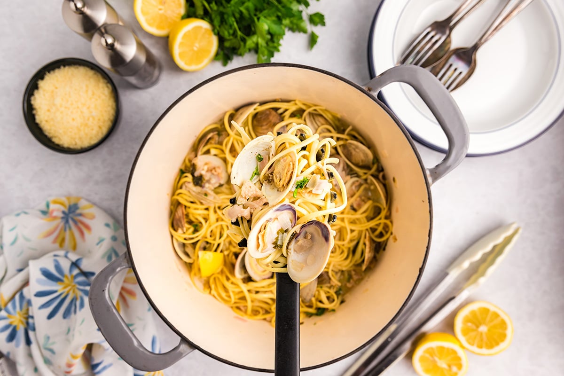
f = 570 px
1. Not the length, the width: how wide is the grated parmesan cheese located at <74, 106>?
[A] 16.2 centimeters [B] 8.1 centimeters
B
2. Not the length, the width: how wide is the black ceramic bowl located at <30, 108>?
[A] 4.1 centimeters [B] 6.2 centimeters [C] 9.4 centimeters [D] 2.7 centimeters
C
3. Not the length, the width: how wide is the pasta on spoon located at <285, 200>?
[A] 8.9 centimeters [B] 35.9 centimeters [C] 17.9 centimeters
A
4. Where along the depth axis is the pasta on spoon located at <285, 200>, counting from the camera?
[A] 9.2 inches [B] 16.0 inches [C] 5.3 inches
B
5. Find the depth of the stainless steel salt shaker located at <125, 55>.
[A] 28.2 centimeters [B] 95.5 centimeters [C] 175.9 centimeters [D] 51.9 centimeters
D
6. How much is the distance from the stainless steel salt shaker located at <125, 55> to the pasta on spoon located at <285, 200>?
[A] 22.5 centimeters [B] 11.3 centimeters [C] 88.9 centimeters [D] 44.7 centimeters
A
